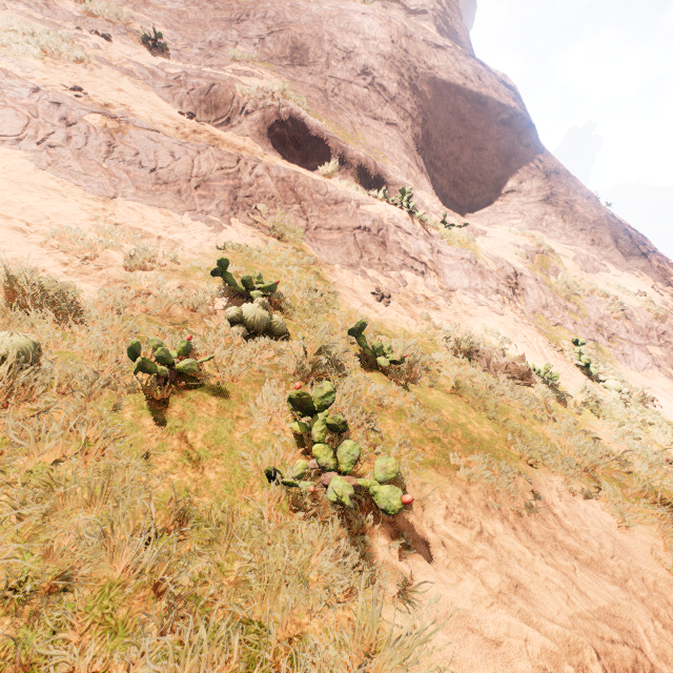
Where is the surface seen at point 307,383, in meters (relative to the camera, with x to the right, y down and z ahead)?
(-0.26, 0.42, 3.03)

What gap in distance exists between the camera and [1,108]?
197 inches

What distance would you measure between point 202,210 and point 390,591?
5.75 metres

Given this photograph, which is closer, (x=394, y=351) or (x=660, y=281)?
(x=394, y=351)

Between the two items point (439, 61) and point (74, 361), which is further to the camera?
point (439, 61)

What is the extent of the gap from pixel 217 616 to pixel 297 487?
2.10 ft

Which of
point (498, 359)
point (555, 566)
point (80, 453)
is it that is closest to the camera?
point (80, 453)

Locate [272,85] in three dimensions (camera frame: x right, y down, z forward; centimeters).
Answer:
(-157, -618, 830)

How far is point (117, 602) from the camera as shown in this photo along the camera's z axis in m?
1.21

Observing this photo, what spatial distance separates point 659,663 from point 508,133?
66.2 feet

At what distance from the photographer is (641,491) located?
3.38 metres

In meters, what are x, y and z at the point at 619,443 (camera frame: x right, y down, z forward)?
(3.79, 1.43, 4.50)

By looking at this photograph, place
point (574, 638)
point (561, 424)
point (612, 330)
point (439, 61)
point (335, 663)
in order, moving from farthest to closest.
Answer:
point (439, 61) > point (612, 330) > point (561, 424) > point (574, 638) > point (335, 663)

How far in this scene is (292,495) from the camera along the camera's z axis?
182 centimetres

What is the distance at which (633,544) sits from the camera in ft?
8.81

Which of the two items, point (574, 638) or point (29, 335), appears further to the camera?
point (29, 335)

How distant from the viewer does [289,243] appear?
232 inches

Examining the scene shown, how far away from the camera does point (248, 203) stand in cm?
604

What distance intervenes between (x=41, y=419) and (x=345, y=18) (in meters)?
17.5

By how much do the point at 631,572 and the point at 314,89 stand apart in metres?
13.1

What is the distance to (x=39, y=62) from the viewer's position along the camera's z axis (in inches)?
241

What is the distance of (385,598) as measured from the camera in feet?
5.18

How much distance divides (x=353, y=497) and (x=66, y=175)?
19.5 feet
